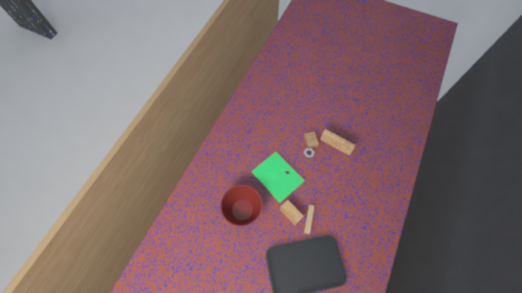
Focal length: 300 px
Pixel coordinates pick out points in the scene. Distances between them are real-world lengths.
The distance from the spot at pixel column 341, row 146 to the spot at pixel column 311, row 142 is 10.1 centimetres.
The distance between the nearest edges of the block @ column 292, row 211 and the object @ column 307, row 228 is 1.3 centimetres.
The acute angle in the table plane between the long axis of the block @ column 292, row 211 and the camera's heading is 43°.
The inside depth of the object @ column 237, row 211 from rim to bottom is 6.2 centimetres.
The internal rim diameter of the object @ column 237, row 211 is 11.9 centimetres.
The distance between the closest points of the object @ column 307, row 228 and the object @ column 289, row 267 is 1.3 centimetres.
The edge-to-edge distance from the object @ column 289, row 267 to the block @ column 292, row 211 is 4.6 centimetres.
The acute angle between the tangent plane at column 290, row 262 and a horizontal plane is 0°.
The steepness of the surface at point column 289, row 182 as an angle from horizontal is 0°.
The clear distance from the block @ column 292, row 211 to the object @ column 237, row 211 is 6.1 centimetres.
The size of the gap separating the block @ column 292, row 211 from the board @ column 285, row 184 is 1.4 centimetres.
